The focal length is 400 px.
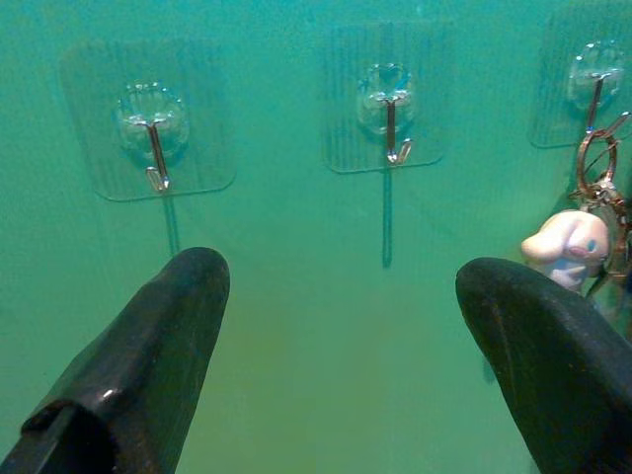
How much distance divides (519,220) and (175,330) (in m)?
0.17

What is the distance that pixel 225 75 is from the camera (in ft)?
0.46

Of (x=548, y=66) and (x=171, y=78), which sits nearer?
(x=171, y=78)

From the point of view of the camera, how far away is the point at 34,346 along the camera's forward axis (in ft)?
0.54

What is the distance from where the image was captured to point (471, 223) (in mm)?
182

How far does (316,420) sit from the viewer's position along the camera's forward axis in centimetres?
21.4

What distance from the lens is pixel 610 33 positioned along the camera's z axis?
6.18 inches

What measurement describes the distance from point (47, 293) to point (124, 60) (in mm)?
95

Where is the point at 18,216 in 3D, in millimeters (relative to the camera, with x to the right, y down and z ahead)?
(-109, -9, 144)

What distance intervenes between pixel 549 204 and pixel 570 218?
1.2 cm

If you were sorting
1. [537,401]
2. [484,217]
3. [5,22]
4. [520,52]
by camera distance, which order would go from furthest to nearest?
[484,217] > [520,52] > [5,22] > [537,401]

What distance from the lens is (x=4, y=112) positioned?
0.13 meters

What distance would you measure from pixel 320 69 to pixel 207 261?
0.09m

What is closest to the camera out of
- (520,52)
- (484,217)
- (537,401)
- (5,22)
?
(537,401)

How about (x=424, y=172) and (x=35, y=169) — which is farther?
(x=424, y=172)

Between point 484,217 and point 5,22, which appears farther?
point 484,217

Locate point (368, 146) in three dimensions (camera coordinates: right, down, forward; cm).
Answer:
(1.9, -3.7, 16.0)

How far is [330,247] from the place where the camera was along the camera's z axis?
17.5 centimetres

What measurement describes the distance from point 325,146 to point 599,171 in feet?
0.41

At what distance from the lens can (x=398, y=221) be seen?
17.6 cm

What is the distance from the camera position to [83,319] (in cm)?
16.5

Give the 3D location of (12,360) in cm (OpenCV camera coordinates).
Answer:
(-12.8, 5.0, 16.6)

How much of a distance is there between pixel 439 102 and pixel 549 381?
11.9cm
